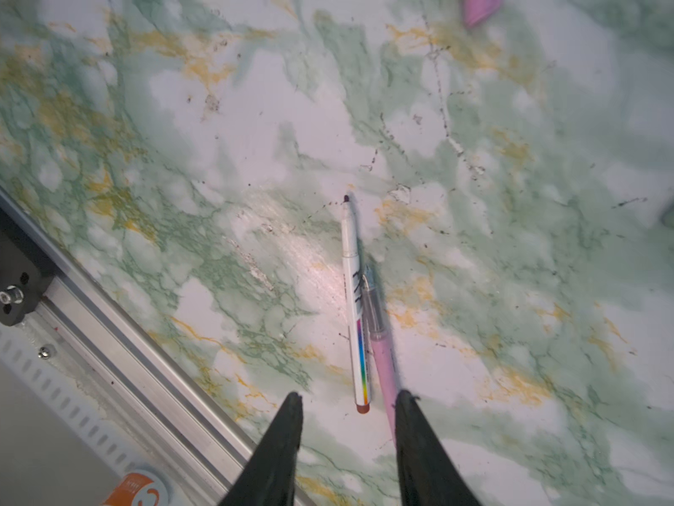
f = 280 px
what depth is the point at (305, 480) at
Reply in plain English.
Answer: The point at (305, 480) is at a depth of 22.4 centimetres.
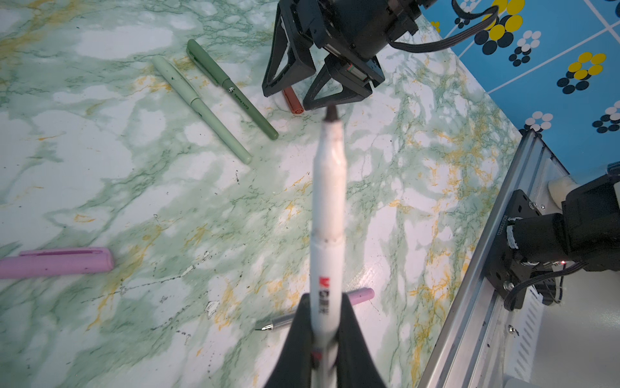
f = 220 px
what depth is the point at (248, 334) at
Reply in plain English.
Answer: The point at (248, 334) is at a depth of 18.5 centimetres.
